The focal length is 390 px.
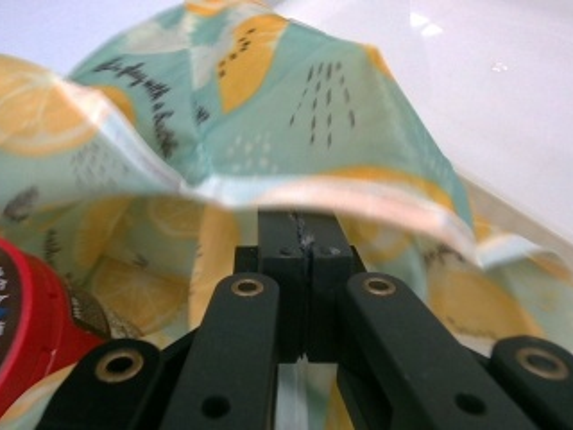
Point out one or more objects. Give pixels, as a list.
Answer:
- cloth [248,115]

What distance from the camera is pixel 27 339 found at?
0.09 m

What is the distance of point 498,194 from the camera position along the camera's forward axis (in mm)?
170

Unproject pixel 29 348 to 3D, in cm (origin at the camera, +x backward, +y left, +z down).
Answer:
(-8.8, 6.0, 3.1)

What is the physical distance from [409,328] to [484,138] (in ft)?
0.51

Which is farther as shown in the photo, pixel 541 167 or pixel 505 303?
pixel 541 167

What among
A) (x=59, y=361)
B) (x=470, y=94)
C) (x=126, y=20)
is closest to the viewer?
(x=59, y=361)

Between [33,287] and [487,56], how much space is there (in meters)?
0.24

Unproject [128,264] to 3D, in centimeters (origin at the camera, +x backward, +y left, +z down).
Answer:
(-15.9, 6.6, 2.1)

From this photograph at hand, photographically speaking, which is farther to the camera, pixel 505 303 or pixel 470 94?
pixel 470 94

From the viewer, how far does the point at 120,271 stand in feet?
0.52

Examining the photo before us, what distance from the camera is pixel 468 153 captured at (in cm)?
18.5

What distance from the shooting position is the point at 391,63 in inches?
9.06

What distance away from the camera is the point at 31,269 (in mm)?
99

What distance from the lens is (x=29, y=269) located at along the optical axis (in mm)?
99

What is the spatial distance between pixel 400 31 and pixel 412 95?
0.201 feet

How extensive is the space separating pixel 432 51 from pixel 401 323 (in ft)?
0.70

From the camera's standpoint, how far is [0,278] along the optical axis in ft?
0.32
